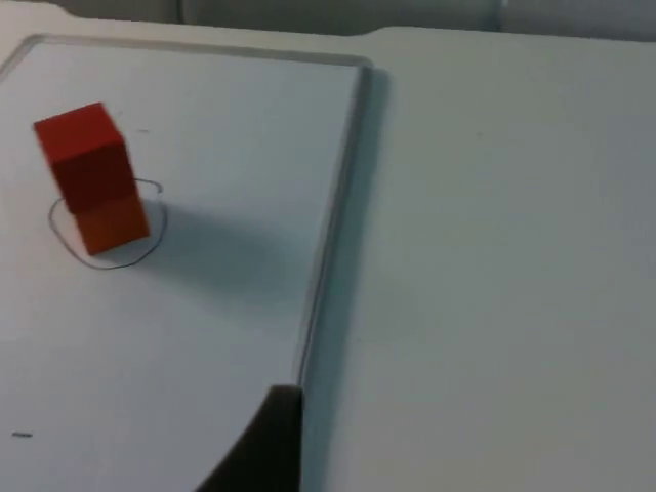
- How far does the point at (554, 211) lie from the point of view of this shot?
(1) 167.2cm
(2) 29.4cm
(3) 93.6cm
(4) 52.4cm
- 4
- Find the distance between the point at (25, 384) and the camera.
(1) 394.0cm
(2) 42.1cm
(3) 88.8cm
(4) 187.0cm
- 2
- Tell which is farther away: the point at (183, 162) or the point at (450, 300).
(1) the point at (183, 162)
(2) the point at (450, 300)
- 1
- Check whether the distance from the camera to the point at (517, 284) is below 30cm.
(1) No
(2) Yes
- 1
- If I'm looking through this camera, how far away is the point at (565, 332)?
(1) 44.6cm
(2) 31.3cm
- 1
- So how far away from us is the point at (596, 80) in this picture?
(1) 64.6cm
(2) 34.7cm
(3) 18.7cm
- 1
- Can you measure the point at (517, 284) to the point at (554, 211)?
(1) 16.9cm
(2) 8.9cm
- 2
